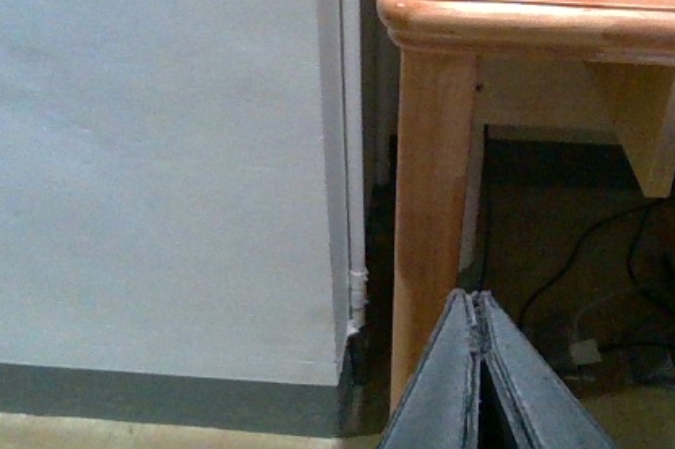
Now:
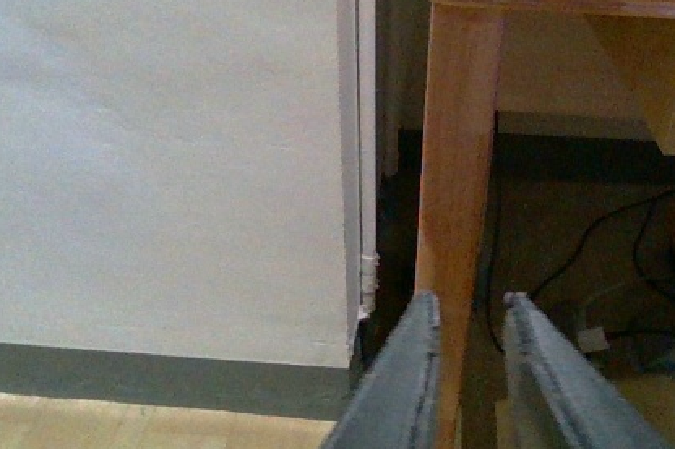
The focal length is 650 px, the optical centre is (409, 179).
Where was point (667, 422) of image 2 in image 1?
[660, 436]
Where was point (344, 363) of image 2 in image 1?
[333, 381]
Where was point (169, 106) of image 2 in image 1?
[149, 126]
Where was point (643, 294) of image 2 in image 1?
[636, 303]
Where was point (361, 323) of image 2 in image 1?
[350, 339]
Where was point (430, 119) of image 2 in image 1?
[403, 163]
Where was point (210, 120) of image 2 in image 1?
[191, 141]
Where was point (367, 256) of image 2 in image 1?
[355, 272]
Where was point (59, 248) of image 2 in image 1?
[41, 268]
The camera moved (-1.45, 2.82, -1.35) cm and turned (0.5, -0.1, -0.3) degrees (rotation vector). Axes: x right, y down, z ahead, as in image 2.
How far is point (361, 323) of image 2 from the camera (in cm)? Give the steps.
Same point in image 1: (350, 339)
Lens distortion: small
Without the rotation = (350, 339) rotated by (-0.5, 0.1, 0.3) degrees = (350, 345)
Shift in y = 345 - 323 = 22 px
Pixels from centre = 345 - 179 = 166 px
Depth = (focal length × move down - pixels from centre × move ahead) / shift = (650 × 2.82 - 166 × (-1.35)) / 22 = (1833 - (-224.1)) / 22 = 2057.1 / 22 = 93.5 cm
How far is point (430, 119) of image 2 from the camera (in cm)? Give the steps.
Same point in image 1: (403, 163)
Lens distortion: small
Without the rotation = (403, 163) rotated by (-0.5, 0.1, 0.3) degrees = (404, 169)
Shift in y = 169 - 119 = 50 px
Pixels from centre = 169 - 179 = -10 px
Depth = (focal length × move down - pixels from centre × move ahead) / shift = (650 × 2.82 - (-10) × (-1.35)) / 50 = (1833 - 13.5) / 50 = 1819.5 / 50 = 36.4 cm
